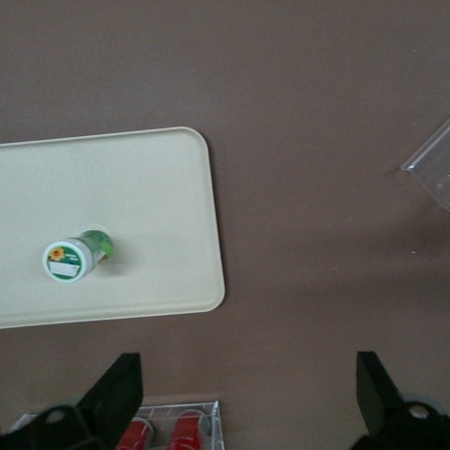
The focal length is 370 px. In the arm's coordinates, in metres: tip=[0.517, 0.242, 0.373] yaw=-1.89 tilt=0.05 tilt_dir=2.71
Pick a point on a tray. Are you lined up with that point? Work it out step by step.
Tray: pixel (155, 190)
Where the gripper would land: (269, 219)
Offset right in the image ~ -0.161 m
Offset up in the image ~ 0.045 m
Image right, in the arm's axes = (cos(yaw), sin(yaw)) = (cos(-1.89), sin(-1.89)) = (-0.314, -0.949)
Image up, in the arm's axes = (-sin(yaw), cos(yaw)) = (0.949, -0.314)
Move = offset right * image right + offset up * image up = -0.161 * (-0.314, -0.949) + 0.045 * (0.949, -0.314) = (0.093, 0.139) m
Target = tip + move = (0.517, 0.242) + (0.093, 0.139) = (0.610, 0.381) m
Distance to move = sqrt(0.093**2 + 0.139**2) = 0.167 m
Lined up (within 0.02 m)? 0.167 >= 0.02, so no
